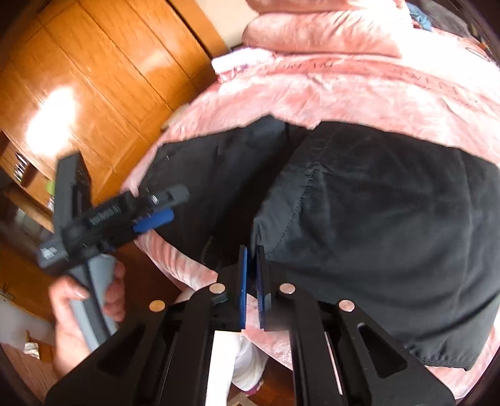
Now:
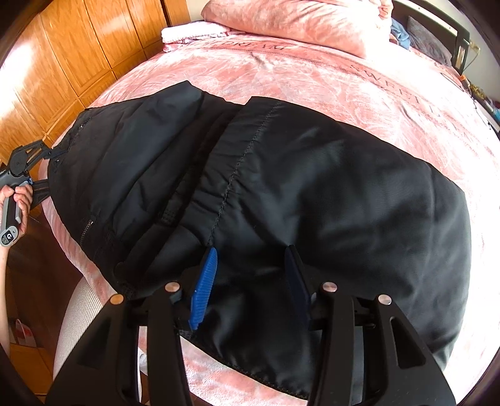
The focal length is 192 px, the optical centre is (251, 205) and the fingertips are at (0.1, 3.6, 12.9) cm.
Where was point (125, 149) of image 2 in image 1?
[233, 176]
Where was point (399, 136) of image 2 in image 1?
[447, 133]
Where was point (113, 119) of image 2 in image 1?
[209, 152]
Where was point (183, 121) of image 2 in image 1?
[278, 149]
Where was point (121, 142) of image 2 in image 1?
[227, 172]
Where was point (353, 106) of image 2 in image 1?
[407, 114]
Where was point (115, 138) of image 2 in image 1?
[219, 168]
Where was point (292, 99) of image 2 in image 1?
[358, 118]
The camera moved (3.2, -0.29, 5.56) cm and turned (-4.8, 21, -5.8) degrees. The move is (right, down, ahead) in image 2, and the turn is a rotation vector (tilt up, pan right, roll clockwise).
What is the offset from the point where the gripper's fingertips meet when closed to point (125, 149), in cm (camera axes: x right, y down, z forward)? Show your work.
In image 1: (233, 176)
Lens distortion: too large to triangulate
Depth ≈ 17.3 cm
Right of the camera ≈ -14.0 cm
Down from the camera ≈ -6.2 cm
From the fingertips = (right, down, depth) - fingertips = (-14.0, -6.2, 17.3) - (0.1, 3.6, 12.9) = (-14.1, -9.8, 4.4) cm
Between the fingers? no
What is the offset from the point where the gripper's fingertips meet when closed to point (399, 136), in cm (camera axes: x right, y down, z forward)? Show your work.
In image 1: (447, 133)
Lens distortion: too large to triangulate
Depth ≈ 20.7 cm
Right of the camera ≈ 21.8 cm
Down from the camera ≈ -10.2 cm
From the fingertips = (right, down, depth) - fingertips = (21.8, -10.2, 20.7) - (0.1, 3.6, 12.9) = (21.7, -13.8, 7.8) cm
Between the fingers? no
